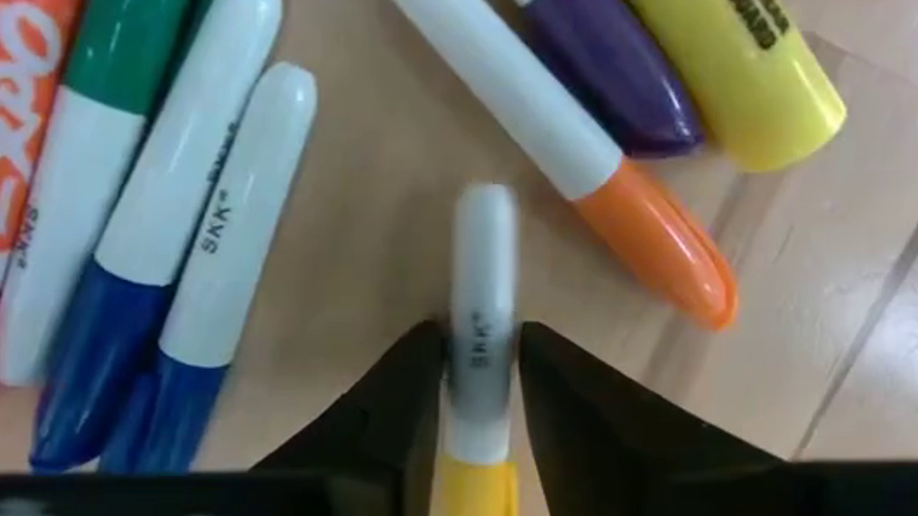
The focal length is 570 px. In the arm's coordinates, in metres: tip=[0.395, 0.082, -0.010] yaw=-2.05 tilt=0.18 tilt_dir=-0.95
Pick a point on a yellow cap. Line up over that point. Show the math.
Yellow cap: pixel (476, 513)
Going straight down, the gripper lands at: (491, 357)
Gap right in the image ≈ -0.003 m
Gap up in the image ≈ -0.030 m
Image right, in the arm's axes = (cos(yaw), sin(yaw)) = (cos(-2.05), sin(-2.05)) = (-0.461, -0.887)
Image up, in the arm's axes = (-sin(yaw), cos(yaw)) = (0.887, -0.461)
Move = gap right × image right + gap up × image up = -0.003 × (-0.461, -0.887) + (-0.030) × (0.887, -0.461) = (-0.025, 0.016) m
Goal = tip + move = (0.395, 0.082) + (-0.025, 0.016) = (0.370, 0.098) m
Distance to move = √((-0.025)² + 0.016²) = 0.030 m
Already lined up (within 0.02 m)? 0.030 ≥ 0.02, so no
